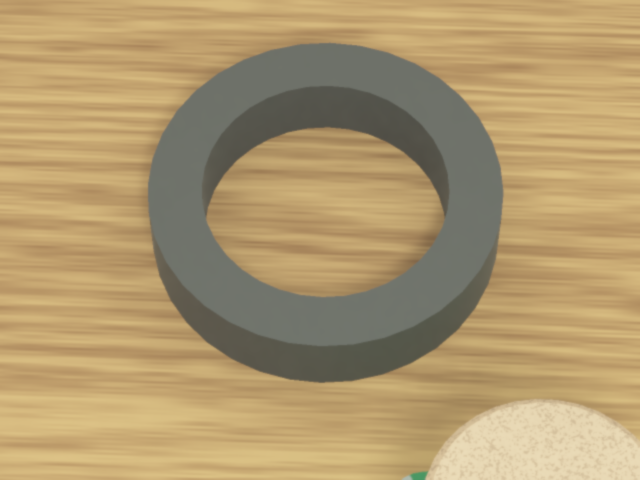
As the crow flies, the surface at (x=622, y=298) to the surface at (x=467, y=305) is 50 mm.
The picture puts the surface at (x=622, y=298) at a depth of 713 mm.
From where the picture was taken, the surface at (x=86, y=220) is about 727 mm away.
The picture puts the surface at (x=622, y=407) at a depth of 694 mm.
Weighing the surface at (x=467, y=305) against the surface at (x=573, y=404) for camera distance, the nearer is the surface at (x=573, y=404).
Looking through the camera, the surface at (x=389, y=133) is about 736 mm away.
